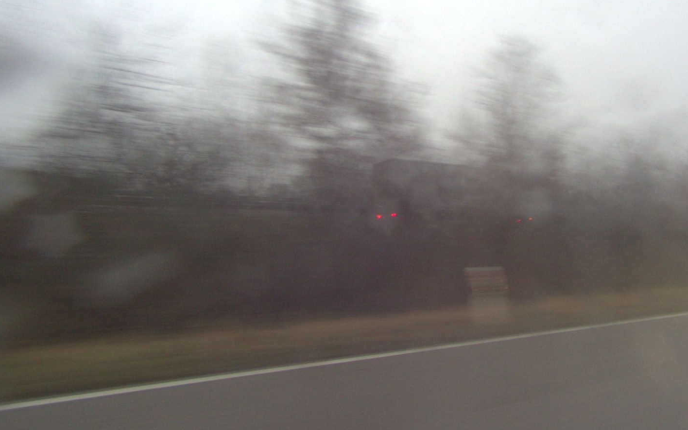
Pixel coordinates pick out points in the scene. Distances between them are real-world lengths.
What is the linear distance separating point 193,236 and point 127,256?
1.16 m

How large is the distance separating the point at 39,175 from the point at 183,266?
2.88 m

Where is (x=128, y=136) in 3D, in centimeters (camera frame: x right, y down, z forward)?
(-459, -161, 1084)

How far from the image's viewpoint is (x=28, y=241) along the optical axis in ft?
28.4

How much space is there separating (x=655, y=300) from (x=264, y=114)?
30.7 ft

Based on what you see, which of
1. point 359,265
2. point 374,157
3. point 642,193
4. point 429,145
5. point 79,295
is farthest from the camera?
point 642,193

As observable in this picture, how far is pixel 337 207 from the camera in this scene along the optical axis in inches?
454

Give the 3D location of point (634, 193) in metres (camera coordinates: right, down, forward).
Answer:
(10.12, -0.72, 15.79)

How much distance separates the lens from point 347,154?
36.4ft

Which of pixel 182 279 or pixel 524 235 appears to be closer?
pixel 182 279

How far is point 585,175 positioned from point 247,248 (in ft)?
36.0

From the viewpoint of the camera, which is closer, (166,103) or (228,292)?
(228,292)

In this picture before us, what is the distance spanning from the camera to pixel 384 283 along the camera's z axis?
1101 centimetres

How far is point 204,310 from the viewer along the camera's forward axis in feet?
30.4

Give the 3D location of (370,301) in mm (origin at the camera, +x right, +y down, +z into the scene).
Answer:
(641, 1929, 10957)

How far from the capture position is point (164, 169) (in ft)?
35.6

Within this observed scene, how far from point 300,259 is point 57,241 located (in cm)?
434

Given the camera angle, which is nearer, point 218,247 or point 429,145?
point 218,247

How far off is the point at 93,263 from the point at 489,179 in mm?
10035

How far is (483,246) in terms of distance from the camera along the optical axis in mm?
12882

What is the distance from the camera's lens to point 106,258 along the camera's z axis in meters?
8.78

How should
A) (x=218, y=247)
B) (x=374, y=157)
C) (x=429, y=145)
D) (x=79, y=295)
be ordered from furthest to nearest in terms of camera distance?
(x=429, y=145) > (x=374, y=157) > (x=218, y=247) > (x=79, y=295)

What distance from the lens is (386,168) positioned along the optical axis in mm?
12162
